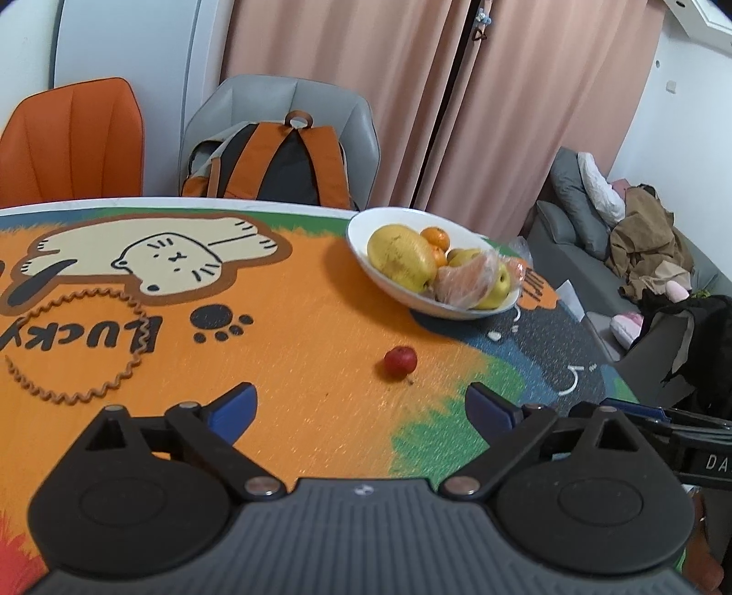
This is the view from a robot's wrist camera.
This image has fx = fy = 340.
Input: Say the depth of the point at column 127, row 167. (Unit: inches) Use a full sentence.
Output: The range from the camera to the point at column 127, row 167 is 27.4 in.
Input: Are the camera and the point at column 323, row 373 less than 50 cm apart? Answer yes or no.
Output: Yes.
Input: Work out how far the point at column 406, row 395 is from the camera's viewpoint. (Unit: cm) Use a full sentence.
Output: The distance from the camera to the point at column 406, row 395 is 25.4 cm.
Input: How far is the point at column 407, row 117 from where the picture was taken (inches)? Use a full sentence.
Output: Relative to the camera, the point at column 407, row 117 sits at a depth of 53.0 in.
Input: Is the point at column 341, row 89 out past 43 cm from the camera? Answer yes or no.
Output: Yes.
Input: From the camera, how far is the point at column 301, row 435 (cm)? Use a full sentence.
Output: The point at column 301, row 435 sits 20.6 cm from the camera.
